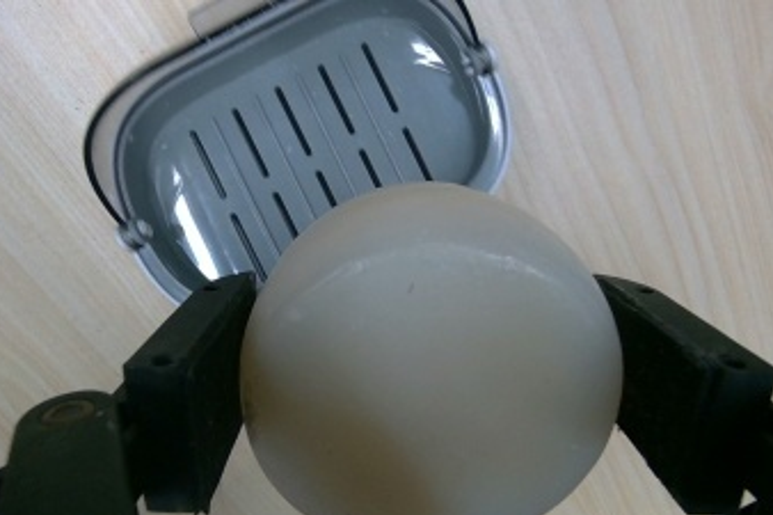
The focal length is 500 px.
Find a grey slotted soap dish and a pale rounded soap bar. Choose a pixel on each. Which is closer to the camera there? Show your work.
Grey slotted soap dish: pixel (328, 101), depth ≈ 18.0 cm
Pale rounded soap bar: pixel (431, 355), depth ≈ 7.5 cm
Depths: 7.5 < 18.0
Answer: pale rounded soap bar
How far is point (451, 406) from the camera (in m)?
0.078
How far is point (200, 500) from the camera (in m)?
0.070
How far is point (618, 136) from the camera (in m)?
0.213
